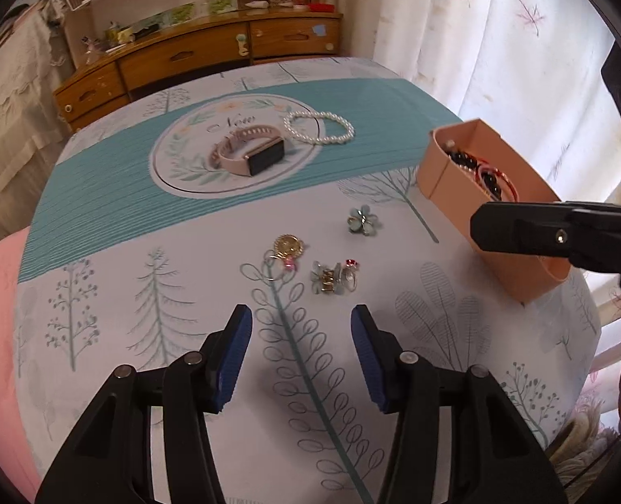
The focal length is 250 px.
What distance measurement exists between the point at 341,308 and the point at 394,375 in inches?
3.50

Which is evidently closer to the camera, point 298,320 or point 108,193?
point 298,320

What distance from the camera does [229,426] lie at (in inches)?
4.52

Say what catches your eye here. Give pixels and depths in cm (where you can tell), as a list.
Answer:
- pearl bracelet [320,127]
- pink watch [248,154]: 19.3 cm
- pale flower earring [364,219]: 18.8 cm
- tree-printed tablecloth [155,295]: 15.2 cm
- curtain [491,60]
- pink box [451,178]: 17.1 cm

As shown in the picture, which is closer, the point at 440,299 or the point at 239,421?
the point at 239,421

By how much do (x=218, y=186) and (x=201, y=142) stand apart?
0.276 feet

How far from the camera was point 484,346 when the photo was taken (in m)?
0.140

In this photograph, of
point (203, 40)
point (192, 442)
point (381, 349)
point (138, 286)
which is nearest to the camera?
point (192, 442)

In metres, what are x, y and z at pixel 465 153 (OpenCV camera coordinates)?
(0.173, -0.107, 0.223)

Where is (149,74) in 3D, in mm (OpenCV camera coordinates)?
(-583, -642, 586)

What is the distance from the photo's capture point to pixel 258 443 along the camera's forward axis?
11.1cm

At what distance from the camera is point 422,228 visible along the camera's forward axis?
0.618 feet

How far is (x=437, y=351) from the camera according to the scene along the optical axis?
14.0 centimetres

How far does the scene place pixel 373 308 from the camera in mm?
155

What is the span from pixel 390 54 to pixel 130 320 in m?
0.787

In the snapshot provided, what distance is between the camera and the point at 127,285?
154mm

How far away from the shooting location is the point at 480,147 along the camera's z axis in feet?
0.759

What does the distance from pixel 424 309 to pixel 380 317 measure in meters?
0.033
